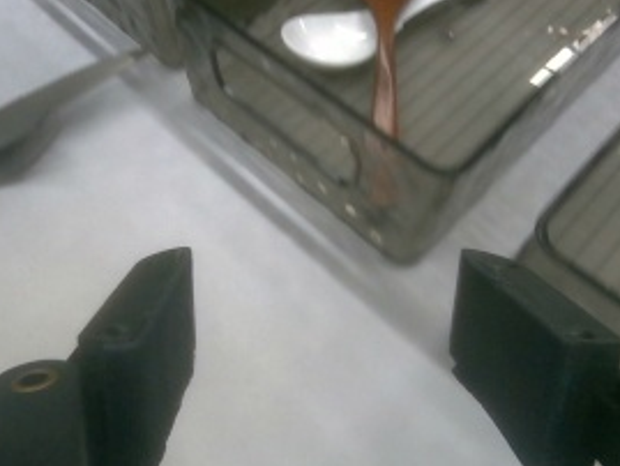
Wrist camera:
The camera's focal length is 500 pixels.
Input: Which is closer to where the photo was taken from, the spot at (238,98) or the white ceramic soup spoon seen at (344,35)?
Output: spot at (238,98)
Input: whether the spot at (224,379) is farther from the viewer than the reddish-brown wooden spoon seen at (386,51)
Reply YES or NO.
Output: NO
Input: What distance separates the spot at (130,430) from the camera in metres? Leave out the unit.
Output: 0.067
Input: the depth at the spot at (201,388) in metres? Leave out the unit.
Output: 0.201
